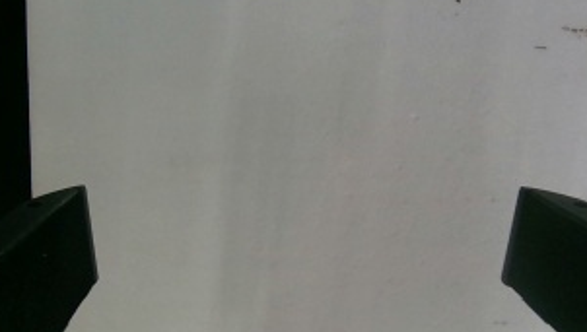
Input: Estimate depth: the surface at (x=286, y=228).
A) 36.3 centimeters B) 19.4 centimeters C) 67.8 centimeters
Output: B)
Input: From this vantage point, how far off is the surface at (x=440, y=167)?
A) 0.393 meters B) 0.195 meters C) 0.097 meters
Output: B)
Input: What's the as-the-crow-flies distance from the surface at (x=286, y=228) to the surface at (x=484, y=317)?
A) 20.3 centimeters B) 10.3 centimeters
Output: B)
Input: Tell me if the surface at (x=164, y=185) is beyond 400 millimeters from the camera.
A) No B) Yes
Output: A)
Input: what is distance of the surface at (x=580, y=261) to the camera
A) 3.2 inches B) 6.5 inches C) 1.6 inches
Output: A)
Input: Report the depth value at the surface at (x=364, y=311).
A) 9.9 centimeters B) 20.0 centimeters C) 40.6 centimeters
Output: B)
